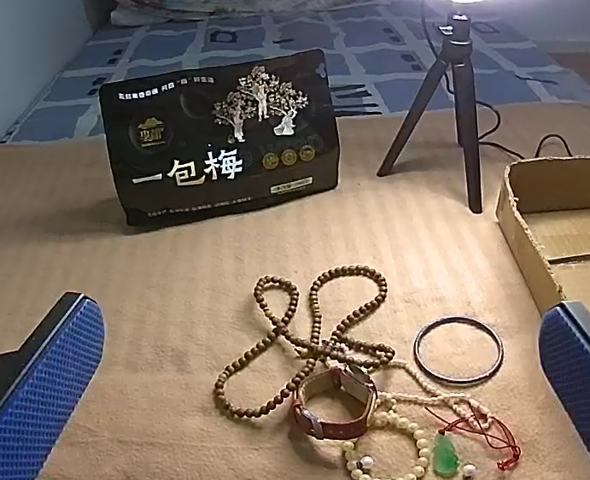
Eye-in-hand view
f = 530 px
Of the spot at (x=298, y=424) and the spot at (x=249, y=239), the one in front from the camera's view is the spot at (x=298, y=424).
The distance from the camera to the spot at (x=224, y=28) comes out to forty-three inches.
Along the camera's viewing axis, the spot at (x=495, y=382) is fifteen inches out.
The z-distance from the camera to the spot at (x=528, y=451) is thirteen inches.
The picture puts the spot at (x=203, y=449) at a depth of fourteen inches.
